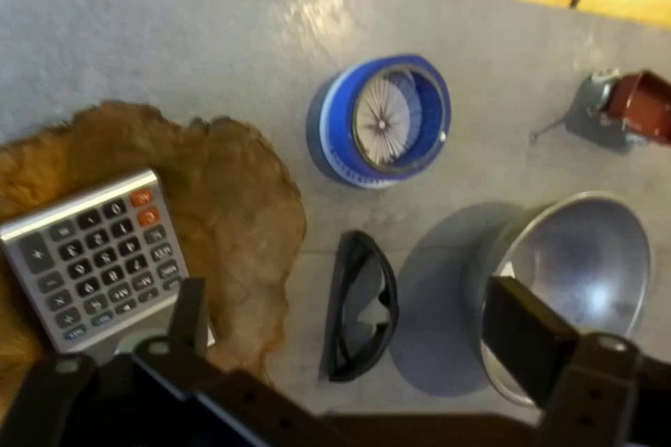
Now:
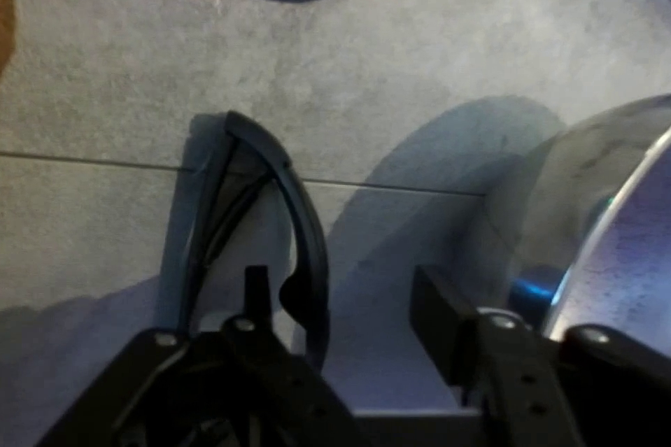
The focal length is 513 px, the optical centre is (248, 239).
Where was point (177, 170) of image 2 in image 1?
[335, 252]
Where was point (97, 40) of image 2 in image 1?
[310, 213]
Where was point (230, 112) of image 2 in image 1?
[354, 230]
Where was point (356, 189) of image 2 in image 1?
[411, 251]
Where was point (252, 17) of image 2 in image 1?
[361, 195]
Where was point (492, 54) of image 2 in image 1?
[472, 186]
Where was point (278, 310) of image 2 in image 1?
[378, 305]
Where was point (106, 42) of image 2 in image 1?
[313, 213]
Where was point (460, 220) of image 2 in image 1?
[467, 261]
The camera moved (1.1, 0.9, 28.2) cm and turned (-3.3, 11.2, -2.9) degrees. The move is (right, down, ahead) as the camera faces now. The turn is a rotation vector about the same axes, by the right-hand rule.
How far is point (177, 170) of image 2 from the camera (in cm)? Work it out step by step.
Match in image 1: (335, 252)
Lens distortion: small
Without the rotation = (335, 252) rotated by (3.3, -11.2, 2.9) degrees = (234, 224)
Parallax in x = 234 - 177 = 57 px
Pixels from centre = 234 - 248 = -14 px
Depth = (focal length * move right - pixels from centre * move ahead) / parallax = (513 * 1.1 - (-14) * 28.2) / 57 = (564.3 - (-394.8)) / 57 = 959.1 / 57 = 16.8 cm
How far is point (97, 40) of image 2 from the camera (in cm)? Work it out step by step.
Match in image 1: (310, 213)
Lens distortion: small
Without the rotation = (310, 213) rotated by (3.3, -11.2, 2.9) degrees = (211, 184)
Parallax in y = 184 - 40 = 144 px
Pixels from centre = 184 - 239 = -55 px
Depth = (focal length * move down - pixels from centre * move ahead) / parallax = (513 * 0.9 - (-55) * 28.2) / 144 = (461.7 - (-1551)) / 144 = 2012.7 / 144 = 14.0 cm
